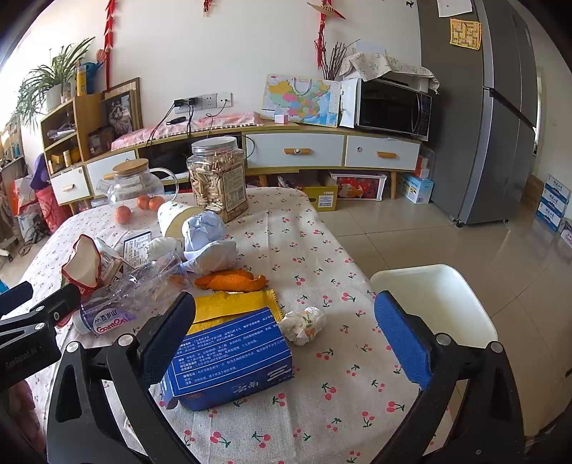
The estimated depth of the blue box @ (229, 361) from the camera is six inches.
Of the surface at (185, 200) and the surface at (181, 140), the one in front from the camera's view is the surface at (185, 200).
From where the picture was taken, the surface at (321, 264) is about thirteen inches away.
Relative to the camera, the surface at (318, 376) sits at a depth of seven inches.
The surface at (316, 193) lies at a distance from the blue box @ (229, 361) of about thirty-eight inches.
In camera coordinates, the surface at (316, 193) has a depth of forty-one inches.
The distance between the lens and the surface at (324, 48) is thirty-five inches.
